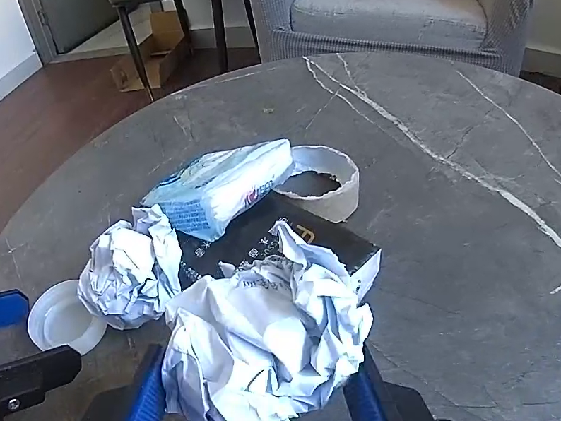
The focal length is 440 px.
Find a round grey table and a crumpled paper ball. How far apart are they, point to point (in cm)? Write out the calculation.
Round grey table: pixel (540, 327), depth ≈ 15.6 cm
Crumpled paper ball: pixel (266, 348), depth ≈ 9.3 cm
Difference in the image plane ≈ 12.1 cm
Depth difference = 15.6 - 9.3 = 6.3 cm
Distance = √(difference in the image plane² + depth difference²) = √(12.1² + 6.3²) = 13.6 cm
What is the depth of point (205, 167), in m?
0.21
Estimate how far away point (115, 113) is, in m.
1.46
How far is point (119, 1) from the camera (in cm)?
119.9
